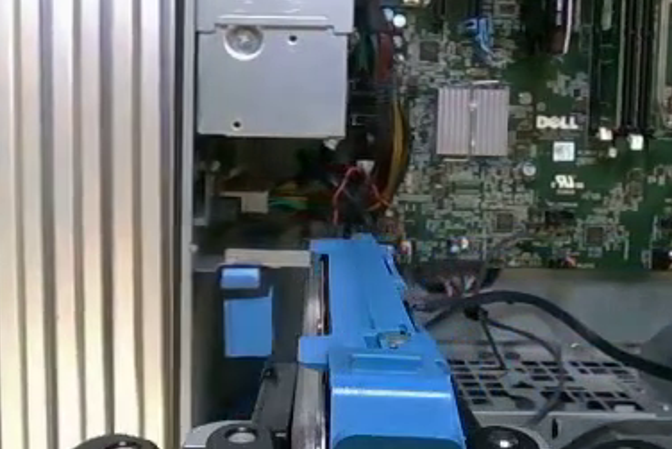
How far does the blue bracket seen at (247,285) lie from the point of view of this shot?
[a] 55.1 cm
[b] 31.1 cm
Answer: [b]
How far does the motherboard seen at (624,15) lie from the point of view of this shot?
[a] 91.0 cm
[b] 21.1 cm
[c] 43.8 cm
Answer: [c]
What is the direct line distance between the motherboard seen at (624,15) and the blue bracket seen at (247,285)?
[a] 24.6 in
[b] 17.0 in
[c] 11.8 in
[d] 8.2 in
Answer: [c]
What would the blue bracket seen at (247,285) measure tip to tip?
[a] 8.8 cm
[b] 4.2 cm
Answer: [b]
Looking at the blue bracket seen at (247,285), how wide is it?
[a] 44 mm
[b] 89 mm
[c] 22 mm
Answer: [c]
